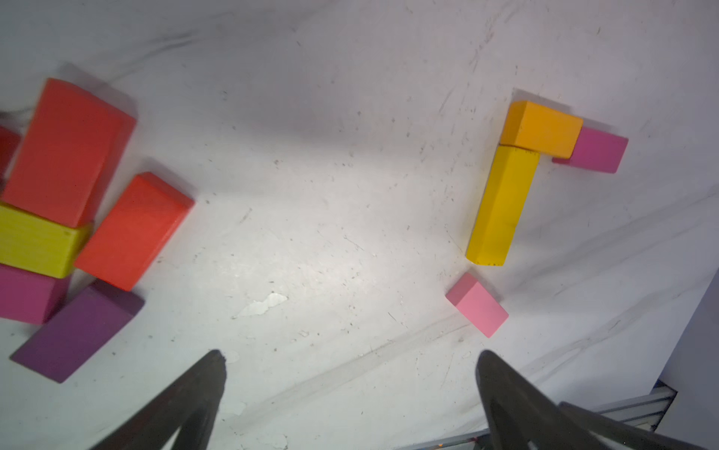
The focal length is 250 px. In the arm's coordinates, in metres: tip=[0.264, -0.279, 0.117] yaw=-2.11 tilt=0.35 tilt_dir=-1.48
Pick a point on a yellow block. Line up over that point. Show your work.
Yellow block: pixel (515, 163)
Where the gripper would land: (316, 259)
Error right in the picture: about 0.151 m
Error up in the picture: about 0.063 m
Picture right, in the arm's axes = (cos(yaw), sin(yaw)) = (cos(-2.11), sin(-2.11)) = (-0.513, -0.858)
Picture up, in the arm's axes = (-sin(yaw), cos(yaw)) = (0.858, -0.513)
Move = error right * picture right + error up * picture up = 0.151 * (-0.513, -0.858) + 0.063 * (0.858, -0.513) = (-0.023, -0.162) m
Goal = tip + move = (0.264, -0.279) + (-0.023, -0.162) = (0.241, -0.441) m
Length of the move = sqrt((-0.023)^2 + (-0.162)^2) = 0.164 m
Lined up to begin with (within 0.02 m)? 0.164 >= 0.02, so no
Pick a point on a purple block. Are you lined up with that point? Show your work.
Purple block: pixel (86, 324)
Where the gripper would land: (316, 259)
Error right in the picture: about -0.133 m
Error up in the picture: about -0.017 m
Picture right, in the arm's axes = (cos(yaw), sin(yaw)) = (cos(-2.11), sin(-2.11)) = (-0.513, -0.858)
Picture up, in the arm's axes = (-sin(yaw), cos(yaw)) = (0.858, -0.513)
Move = error right * picture right + error up * picture up = -0.133 * (-0.513, -0.858) + (-0.017) * (0.858, -0.513) = (0.054, 0.123) m
Goal = tip + move = (0.264, -0.279) + (0.054, 0.123) = (0.318, -0.156) m
Length of the move = sqrt(0.054^2 + 0.123^2) = 0.134 m
Lined up (within 0.02 m)? 0.134 >= 0.02, so no
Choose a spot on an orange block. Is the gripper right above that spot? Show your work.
Orange block: pixel (151, 210)
Where the gripper would land: (316, 259)
Error right in the picture: about -0.090 m
Error up in the picture: about 0.043 m
Picture right, in the arm's axes = (cos(yaw), sin(yaw)) = (cos(-2.11), sin(-2.11)) = (-0.513, -0.858)
Picture up, in the arm's axes = (-sin(yaw), cos(yaw)) = (0.858, -0.513)
Move = error right * picture right + error up * picture up = -0.090 * (-0.513, -0.858) + 0.043 * (0.858, -0.513) = (0.083, 0.055) m
Goal = tip + move = (0.264, -0.279) + (0.083, 0.055) = (0.347, -0.224) m
Length of the move = sqrt(0.083^2 + 0.055^2) = 0.100 m
Lined up (within 0.02 m)? 0.100 >= 0.02, so no
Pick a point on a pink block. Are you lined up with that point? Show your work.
Pink block: pixel (468, 296)
Where the gripper would land: (316, 259)
Error right in the picture: about 0.127 m
Error up in the picture: about -0.041 m
Picture right, in the arm's axes = (cos(yaw), sin(yaw)) = (cos(-2.11), sin(-2.11)) = (-0.513, -0.858)
Picture up, in the arm's axes = (-sin(yaw), cos(yaw)) = (0.858, -0.513)
Move = error right * picture right + error up * picture up = 0.127 * (-0.513, -0.858) + (-0.041) * (0.858, -0.513) = (-0.100, -0.088) m
Goal = tip + move = (0.264, -0.279) + (-0.100, -0.088) = (0.164, -0.367) m
Length of the move = sqrt((-0.100)^2 + (-0.088)^2) = 0.133 m
Lined up (within 0.02 m)? 0.133 >= 0.02, so no
